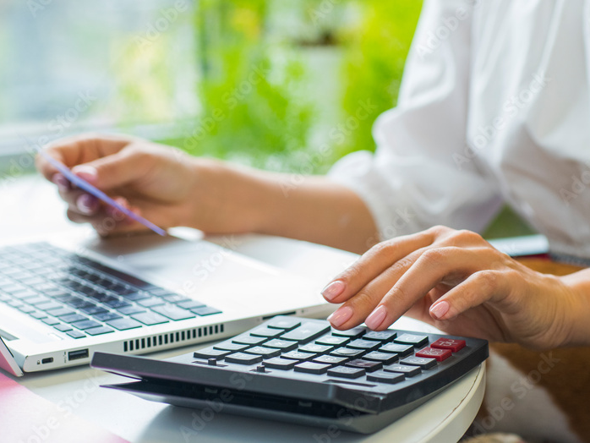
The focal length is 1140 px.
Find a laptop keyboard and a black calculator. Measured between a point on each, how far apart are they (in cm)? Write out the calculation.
Laptop keyboard: pixel (71, 291), depth ≈ 73.0 cm
Black calculator: pixel (307, 374), depth ≈ 56.6 cm
Difference in the image plane ≈ 14.9 cm
Depth difference = 73.0 - 56.6 = 16.4 cm
Straight-line distance = √(difference in the image plane² + depth difference²) = √(14.9² + 16.4²) = 22.2 cm
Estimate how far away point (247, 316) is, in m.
0.673
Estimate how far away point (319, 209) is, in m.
0.994
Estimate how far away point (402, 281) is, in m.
0.626
